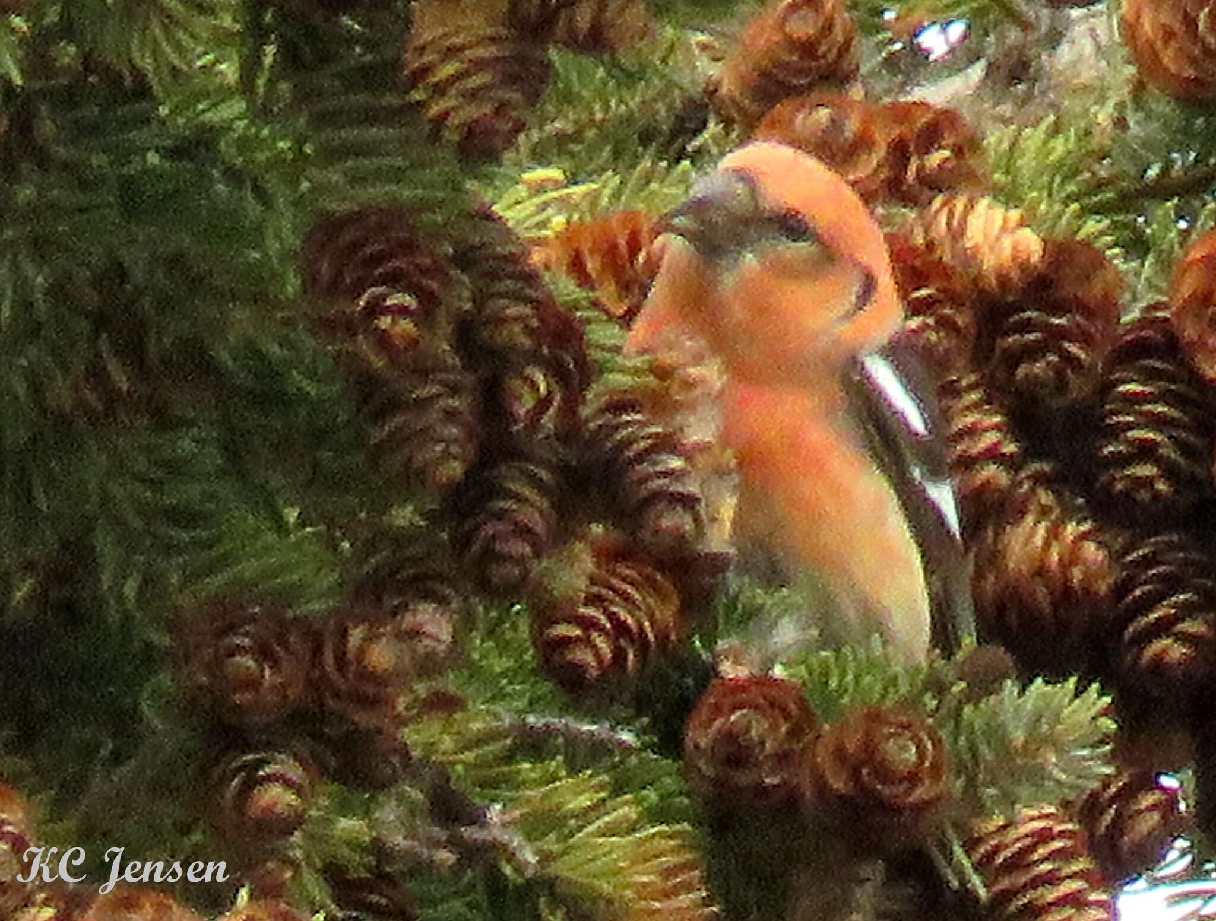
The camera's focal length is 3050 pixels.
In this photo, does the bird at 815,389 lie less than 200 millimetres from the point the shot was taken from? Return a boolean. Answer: false
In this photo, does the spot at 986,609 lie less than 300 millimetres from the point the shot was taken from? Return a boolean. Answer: false
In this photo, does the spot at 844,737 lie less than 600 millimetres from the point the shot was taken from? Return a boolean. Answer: true
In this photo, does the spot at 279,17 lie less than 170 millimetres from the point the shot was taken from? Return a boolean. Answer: false
